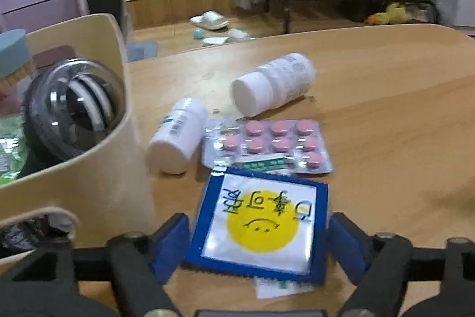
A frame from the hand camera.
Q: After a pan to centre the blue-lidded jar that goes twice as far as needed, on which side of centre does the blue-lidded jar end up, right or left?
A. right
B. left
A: A
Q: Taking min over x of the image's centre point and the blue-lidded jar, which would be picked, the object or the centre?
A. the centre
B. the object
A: B
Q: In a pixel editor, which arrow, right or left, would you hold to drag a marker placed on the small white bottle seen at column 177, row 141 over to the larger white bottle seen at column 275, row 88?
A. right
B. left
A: A
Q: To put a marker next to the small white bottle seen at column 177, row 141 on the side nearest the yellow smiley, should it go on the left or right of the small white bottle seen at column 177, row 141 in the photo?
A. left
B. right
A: B
